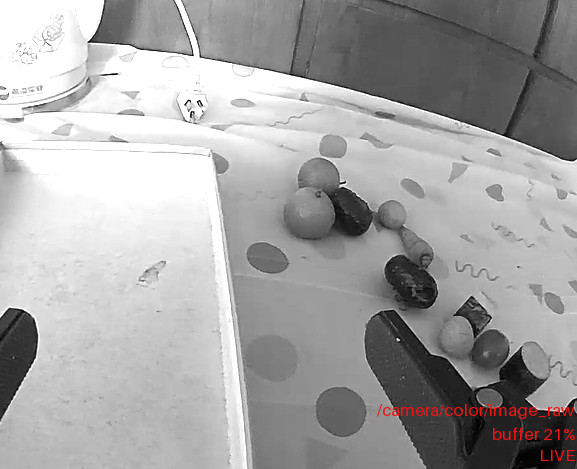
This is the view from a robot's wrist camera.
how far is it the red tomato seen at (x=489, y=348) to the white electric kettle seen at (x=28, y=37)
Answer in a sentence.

The estimated distance from the white electric kettle seen at (x=28, y=37) to the red tomato seen at (x=489, y=348) is 0.495 metres.

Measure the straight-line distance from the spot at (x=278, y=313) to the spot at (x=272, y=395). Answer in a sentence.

The spot at (x=278, y=313) and the spot at (x=272, y=395) are 0.058 metres apart.

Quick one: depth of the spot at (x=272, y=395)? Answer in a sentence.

The distance from the camera to the spot at (x=272, y=395) is 0.203 metres.

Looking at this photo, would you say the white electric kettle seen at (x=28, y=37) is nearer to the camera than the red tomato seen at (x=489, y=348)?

No.

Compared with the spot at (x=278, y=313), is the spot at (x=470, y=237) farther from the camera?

Yes.

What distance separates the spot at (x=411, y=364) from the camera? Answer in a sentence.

Along the camera's viewing axis, the spot at (x=411, y=364) is 0.090 metres out.

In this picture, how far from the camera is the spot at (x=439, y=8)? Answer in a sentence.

The spot at (x=439, y=8) appears at a camera distance of 0.462 metres.

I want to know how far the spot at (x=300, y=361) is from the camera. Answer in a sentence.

The depth of the spot at (x=300, y=361) is 0.224 metres.

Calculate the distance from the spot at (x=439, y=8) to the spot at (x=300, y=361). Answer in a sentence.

The segment joining the spot at (x=439, y=8) and the spot at (x=300, y=361) has a length of 0.497 metres.

